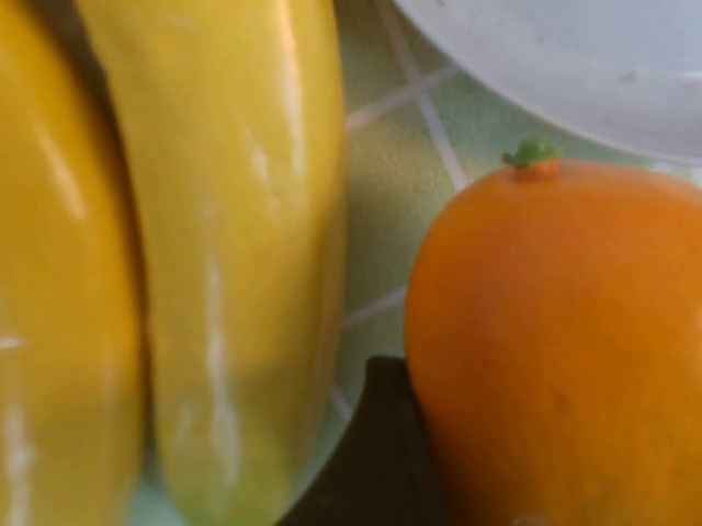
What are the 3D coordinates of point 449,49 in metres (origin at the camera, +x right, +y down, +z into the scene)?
(0.017, -0.036, 0.109)

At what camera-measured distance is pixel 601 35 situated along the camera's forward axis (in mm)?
121

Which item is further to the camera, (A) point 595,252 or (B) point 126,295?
(B) point 126,295

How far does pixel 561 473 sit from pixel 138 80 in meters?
0.077

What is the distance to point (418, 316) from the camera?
0.304ft

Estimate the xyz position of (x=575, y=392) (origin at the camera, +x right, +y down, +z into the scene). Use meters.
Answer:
(0.026, 0.014, 0.077)

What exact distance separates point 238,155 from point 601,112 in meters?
0.068

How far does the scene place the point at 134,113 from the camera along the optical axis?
9.9cm

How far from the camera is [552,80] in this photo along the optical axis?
121mm

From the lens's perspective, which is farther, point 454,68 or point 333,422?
point 333,422

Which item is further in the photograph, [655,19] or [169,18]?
[655,19]

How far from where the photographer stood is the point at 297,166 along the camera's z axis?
101 mm

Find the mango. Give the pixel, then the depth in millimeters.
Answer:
(559,339), 78 millimeters

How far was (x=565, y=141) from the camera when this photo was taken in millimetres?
131

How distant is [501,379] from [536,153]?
0.032m

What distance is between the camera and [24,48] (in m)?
0.102

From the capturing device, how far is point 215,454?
0.119 m

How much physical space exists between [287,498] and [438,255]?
65 millimetres
